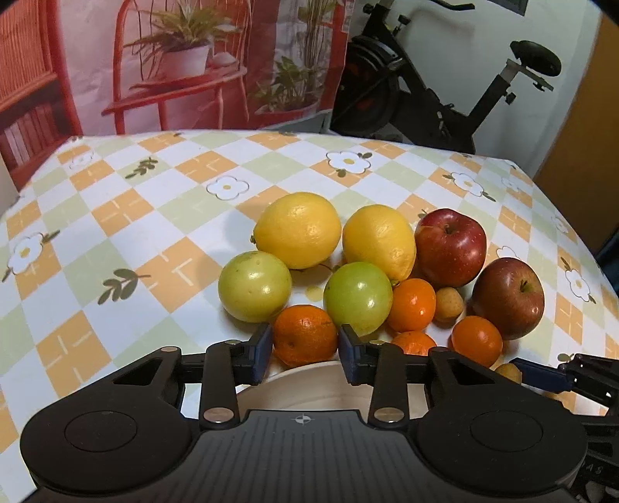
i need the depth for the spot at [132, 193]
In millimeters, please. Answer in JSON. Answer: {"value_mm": 265}
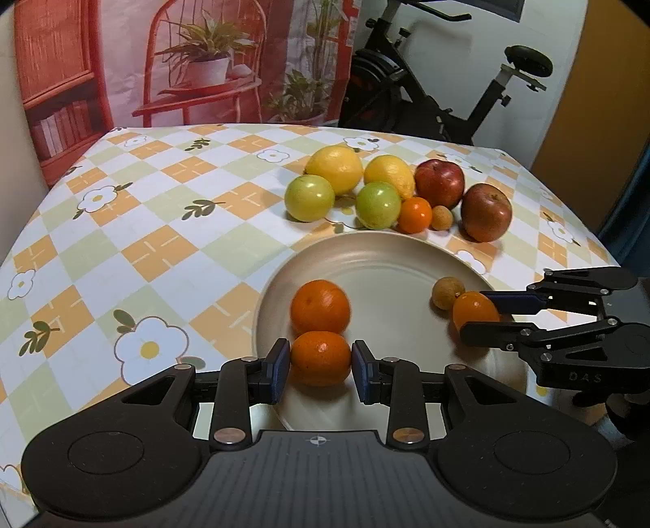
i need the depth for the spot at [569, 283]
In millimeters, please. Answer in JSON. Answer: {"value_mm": 181}
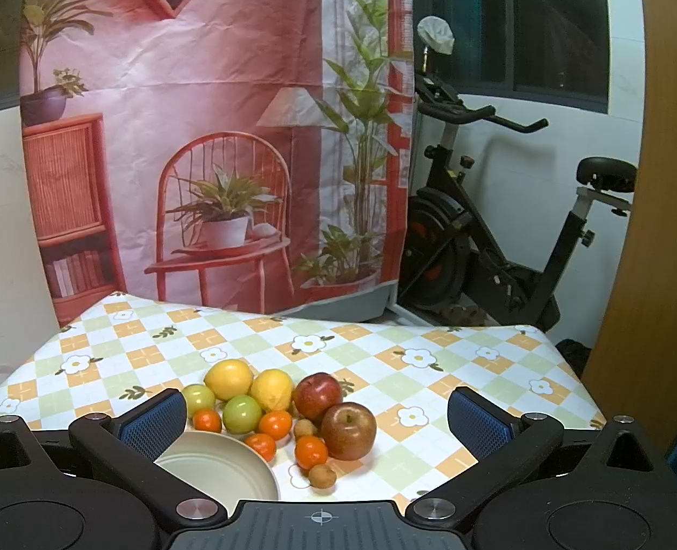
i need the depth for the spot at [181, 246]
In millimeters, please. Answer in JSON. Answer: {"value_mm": 1054}
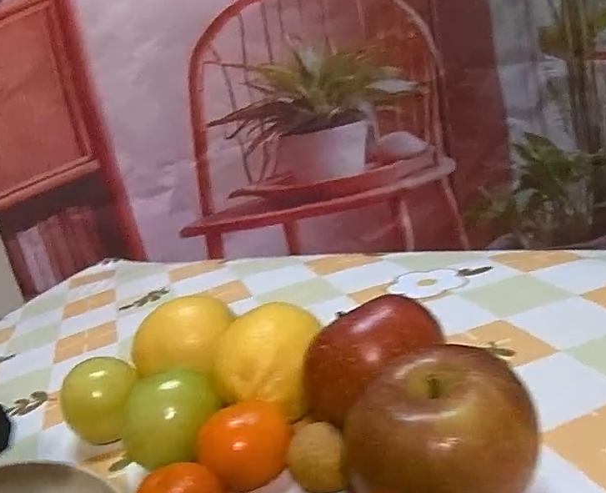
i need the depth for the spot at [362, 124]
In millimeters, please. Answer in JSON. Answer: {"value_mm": 991}
